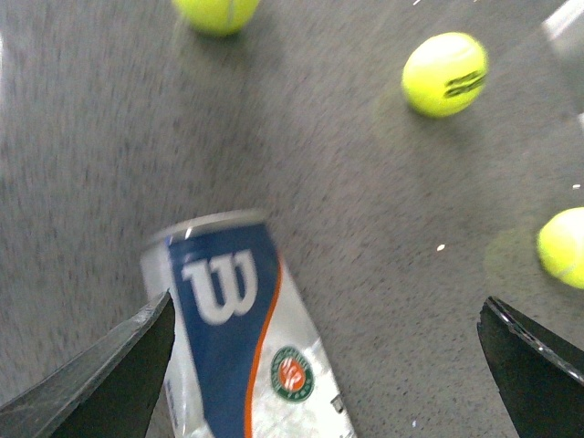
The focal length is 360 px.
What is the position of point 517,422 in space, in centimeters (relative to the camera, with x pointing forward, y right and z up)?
(8.5, 5.3, -4.7)

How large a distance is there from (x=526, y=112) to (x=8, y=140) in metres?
0.48

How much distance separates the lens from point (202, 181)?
0.27m

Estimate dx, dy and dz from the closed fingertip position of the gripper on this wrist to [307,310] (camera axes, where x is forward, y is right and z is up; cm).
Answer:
(15.9, 0.3, -4.0)

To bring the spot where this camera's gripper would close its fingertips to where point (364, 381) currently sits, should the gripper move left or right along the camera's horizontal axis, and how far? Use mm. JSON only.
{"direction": "right", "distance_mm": 43}

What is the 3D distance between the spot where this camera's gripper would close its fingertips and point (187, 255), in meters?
0.10

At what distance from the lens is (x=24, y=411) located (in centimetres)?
6.1

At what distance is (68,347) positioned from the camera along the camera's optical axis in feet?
0.68

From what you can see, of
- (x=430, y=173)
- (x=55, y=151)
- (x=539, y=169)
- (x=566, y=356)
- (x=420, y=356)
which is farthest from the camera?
(x=539, y=169)

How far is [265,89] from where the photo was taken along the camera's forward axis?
0.31m

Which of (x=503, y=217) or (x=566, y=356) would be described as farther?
(x=503, y=217)

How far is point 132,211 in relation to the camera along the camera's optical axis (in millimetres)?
244

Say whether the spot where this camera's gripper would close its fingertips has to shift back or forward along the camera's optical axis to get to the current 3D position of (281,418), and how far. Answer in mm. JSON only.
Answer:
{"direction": "forward", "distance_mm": 82}

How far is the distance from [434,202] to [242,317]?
217 mm

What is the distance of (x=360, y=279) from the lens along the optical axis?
0.916 feet

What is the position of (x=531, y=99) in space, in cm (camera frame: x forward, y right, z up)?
(40.7, 27.0, 14.0)

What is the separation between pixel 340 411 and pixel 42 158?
0.25m

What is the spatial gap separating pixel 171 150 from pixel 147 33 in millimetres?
106

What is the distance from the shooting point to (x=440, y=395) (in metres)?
0.27

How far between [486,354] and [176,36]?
313 millimetres

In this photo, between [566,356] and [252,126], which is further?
[252,126]

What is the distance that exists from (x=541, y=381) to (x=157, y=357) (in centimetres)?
8.8

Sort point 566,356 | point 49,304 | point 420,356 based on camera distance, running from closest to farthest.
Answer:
point 566,356 < point 49,304 < point 420,356

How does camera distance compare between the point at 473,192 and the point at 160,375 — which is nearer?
the point at 160,375

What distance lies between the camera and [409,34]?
0.38 metres

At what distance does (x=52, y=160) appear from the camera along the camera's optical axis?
0.24 m

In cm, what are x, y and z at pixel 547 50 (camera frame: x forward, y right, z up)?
(44.5, 31.6, 21.4)
